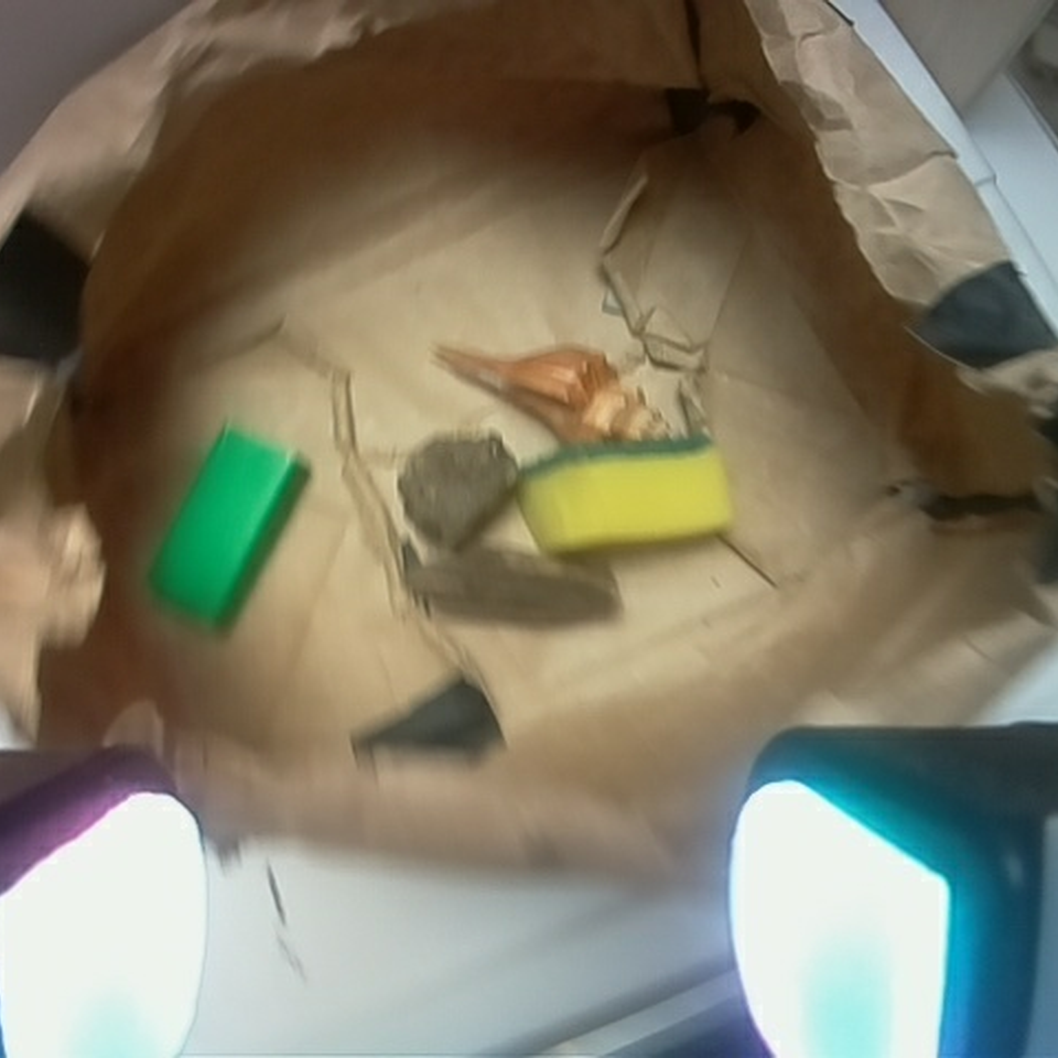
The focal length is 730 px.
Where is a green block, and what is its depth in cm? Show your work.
Position in the image: (223, 534)
Edge pixels: (183, 611), (269, 444)
Size in the image = sqrt((269 - 183)^2 + (611 - 444)^2) = 188 px
Real size ≈ 6.0 cm
Depth = focal length * real size / size in the image = 730 * 6.0 / 188 = 23.3 cm
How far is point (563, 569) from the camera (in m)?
0.23
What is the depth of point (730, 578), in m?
0.23
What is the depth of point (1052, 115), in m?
0.24
